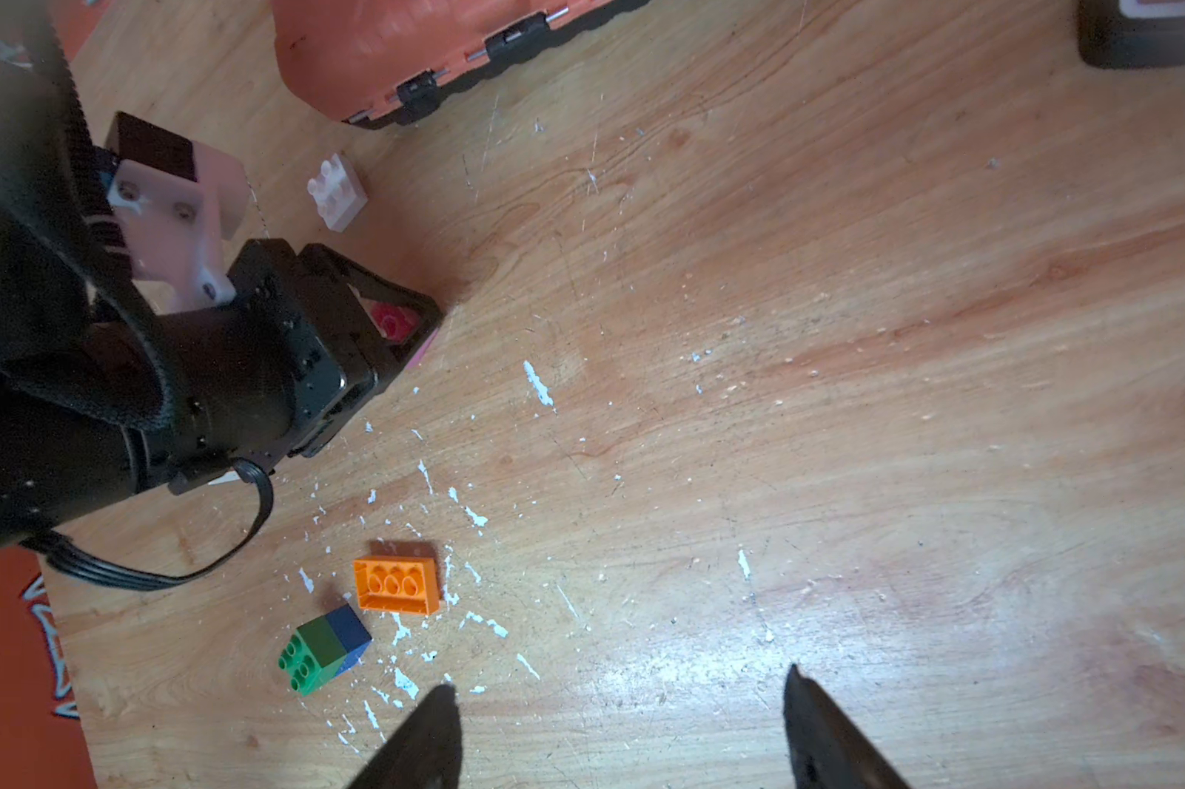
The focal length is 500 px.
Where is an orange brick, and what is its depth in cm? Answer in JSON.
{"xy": [394, 582], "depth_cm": 33.0}
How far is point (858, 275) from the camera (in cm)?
20.9
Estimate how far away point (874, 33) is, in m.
0.20
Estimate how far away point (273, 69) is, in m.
0.34
